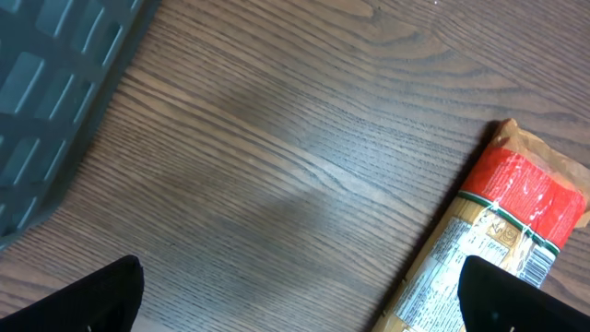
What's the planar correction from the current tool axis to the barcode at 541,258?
right: 6.8 inches and down: 3.0 inches
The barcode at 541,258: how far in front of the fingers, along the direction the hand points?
around 3.5 inches
